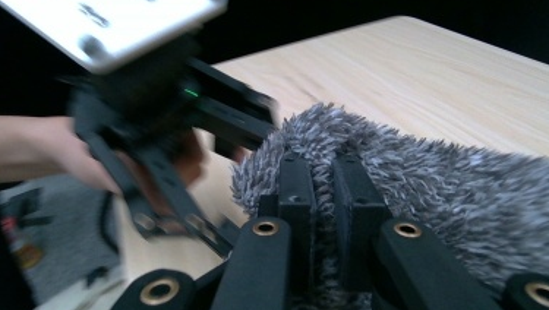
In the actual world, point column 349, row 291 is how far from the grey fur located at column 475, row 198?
Approx. 2.0 inches
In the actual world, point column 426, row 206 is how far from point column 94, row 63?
Approx. 5.1 inches
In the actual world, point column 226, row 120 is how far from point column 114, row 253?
Approx. 44.1 inches
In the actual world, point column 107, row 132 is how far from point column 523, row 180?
Approx. 7.0 inches
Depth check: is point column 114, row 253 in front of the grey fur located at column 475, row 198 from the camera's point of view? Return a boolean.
False
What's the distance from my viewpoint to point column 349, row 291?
Approx. 2.9 inches
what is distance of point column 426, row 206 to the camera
Approx. 3.7 inches
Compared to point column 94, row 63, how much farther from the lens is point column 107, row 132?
Approx. 1.5 inches
